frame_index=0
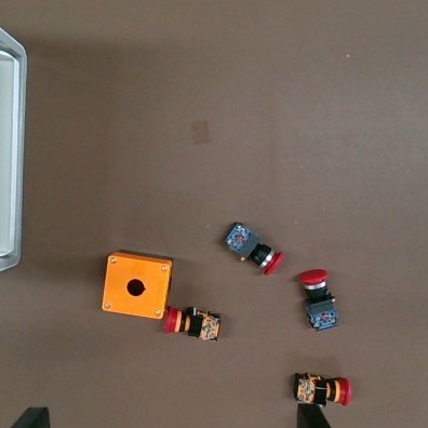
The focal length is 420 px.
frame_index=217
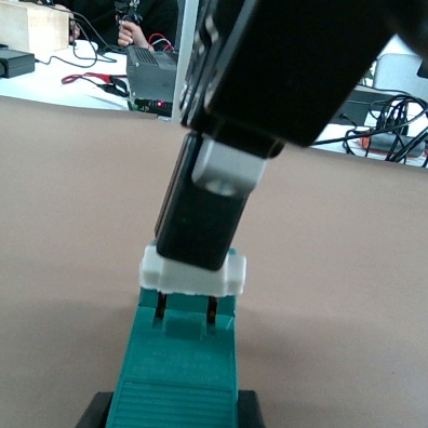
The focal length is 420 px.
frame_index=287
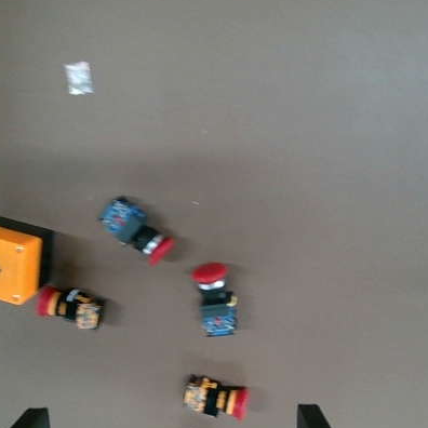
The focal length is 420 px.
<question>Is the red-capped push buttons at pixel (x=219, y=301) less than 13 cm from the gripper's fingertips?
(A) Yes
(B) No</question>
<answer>(B)</answer>
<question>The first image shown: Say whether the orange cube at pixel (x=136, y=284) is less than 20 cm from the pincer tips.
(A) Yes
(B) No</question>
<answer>(B)</answer>
